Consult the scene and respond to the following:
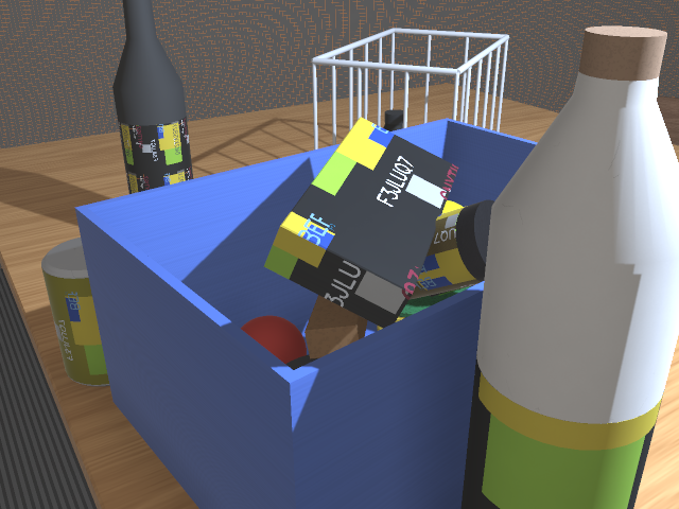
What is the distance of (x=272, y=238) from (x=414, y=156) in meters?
0.146

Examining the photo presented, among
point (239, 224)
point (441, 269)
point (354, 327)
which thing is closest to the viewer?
point (441, 269)

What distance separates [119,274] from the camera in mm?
434

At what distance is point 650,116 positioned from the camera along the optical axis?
254mm

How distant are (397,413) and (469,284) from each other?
143mm

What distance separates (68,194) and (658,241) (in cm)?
88.1

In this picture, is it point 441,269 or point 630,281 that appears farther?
point 441,269

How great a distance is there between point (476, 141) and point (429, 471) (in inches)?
14.35

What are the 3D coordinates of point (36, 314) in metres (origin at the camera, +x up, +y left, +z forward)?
(-0.060, 0.301, 0.669)

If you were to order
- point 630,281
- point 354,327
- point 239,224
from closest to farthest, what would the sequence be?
1. point 630,281
2. point 354,327
3. point 239,224

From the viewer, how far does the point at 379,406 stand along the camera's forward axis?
1.102 ft

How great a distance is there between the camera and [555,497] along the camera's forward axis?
306 millimetres

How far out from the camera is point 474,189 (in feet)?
2.207

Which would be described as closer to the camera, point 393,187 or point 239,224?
point 393,187

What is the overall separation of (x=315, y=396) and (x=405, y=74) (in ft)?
1.541

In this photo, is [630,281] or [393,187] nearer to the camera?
[630,281]

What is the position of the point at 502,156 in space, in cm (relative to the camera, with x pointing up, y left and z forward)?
(9.4, -15.6, 63.3)

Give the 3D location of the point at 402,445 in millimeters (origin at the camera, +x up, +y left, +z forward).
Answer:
(-104, -34, 362)

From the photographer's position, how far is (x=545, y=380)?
0.283m

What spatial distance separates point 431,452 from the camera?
0.384 m

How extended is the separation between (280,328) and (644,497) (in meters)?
0.286

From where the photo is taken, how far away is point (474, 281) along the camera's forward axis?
454 millimetres

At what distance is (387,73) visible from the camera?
2831 mm
